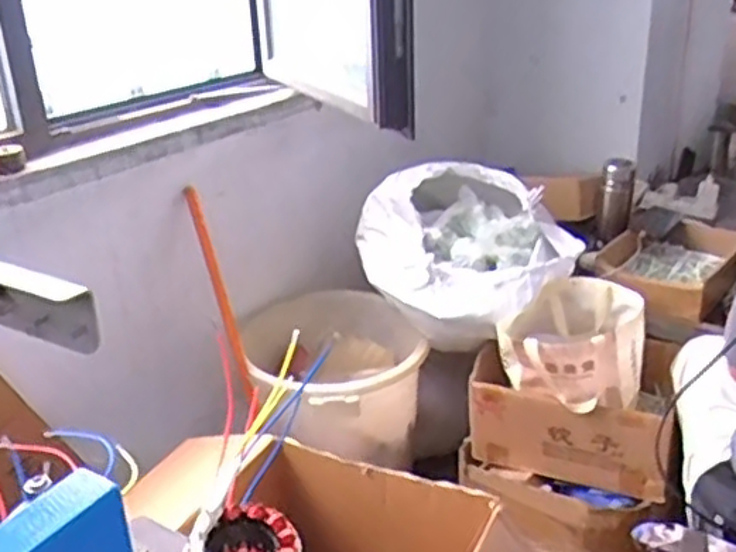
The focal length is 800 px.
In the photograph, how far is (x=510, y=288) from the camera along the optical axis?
149.1 centimetres

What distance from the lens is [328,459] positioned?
1.280 metres

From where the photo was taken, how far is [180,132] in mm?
1506

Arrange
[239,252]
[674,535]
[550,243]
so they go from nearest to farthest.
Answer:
1. [674,535]
2. [550,243]
3. [239,252]

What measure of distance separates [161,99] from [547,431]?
0.976m

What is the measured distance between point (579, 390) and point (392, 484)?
0.392m

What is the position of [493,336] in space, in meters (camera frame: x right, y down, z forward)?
(0.237, 0.115, 1.506)

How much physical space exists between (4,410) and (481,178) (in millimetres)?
970

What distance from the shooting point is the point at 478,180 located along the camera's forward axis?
1.608 m

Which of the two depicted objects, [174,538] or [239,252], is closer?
[174,538]

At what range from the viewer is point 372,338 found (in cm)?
184.6

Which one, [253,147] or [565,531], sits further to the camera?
[253,147]

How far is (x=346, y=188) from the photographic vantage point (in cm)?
189.1

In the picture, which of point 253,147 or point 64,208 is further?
point 253,147

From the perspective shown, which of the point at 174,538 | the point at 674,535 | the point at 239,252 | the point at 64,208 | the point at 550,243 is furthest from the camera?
the point at 239,252

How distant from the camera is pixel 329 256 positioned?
6.443ft

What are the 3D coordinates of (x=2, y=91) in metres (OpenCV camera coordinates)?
(-0.613, -0.310, 1.336)

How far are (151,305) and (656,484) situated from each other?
1.000 meters

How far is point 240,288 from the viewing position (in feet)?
5.891

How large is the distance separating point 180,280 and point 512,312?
673 millimetres

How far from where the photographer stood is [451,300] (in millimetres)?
1577

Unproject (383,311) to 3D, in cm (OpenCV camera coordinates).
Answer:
(3.6, 8.0, 182.3)

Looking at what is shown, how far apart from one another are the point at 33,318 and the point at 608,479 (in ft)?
3.848
